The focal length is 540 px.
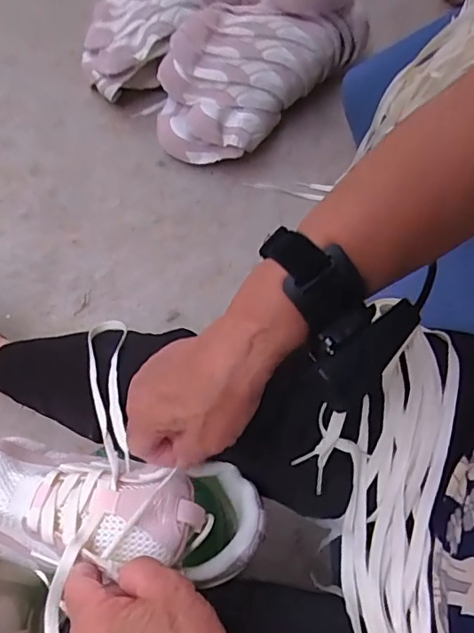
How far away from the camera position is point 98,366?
18.01 inches

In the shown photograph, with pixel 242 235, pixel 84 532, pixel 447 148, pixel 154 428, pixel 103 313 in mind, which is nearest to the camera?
pixel 447 148

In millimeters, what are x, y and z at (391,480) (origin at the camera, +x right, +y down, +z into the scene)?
(104, 110, 355)

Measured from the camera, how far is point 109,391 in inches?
16.61

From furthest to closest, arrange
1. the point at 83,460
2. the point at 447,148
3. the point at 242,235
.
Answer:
1. the point at 242,235
2. the point at 83,460
3. the point at 447,148

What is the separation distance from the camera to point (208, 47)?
85.1 centimetres

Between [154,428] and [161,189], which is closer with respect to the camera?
[154,428]

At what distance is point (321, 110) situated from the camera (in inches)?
38.40

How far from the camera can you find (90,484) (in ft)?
1.176

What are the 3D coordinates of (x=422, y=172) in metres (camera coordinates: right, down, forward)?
(0.093, -0.072, 0.273)

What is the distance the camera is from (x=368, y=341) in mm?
315

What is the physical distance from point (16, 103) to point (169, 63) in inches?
10.84

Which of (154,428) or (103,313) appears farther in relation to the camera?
(103,313)

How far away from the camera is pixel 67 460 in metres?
0.413

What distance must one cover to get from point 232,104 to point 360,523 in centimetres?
68.8

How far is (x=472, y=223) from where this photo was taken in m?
0.290

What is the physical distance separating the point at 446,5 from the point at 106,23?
667mm

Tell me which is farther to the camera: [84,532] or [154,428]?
[84,532]

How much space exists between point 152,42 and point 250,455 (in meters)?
0.717

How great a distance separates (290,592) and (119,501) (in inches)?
5.86

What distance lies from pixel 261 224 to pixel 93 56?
0.380m

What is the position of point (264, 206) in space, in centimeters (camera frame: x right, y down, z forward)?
(4.6, -18.1, 90.3)

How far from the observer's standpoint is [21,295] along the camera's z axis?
0.806 metres
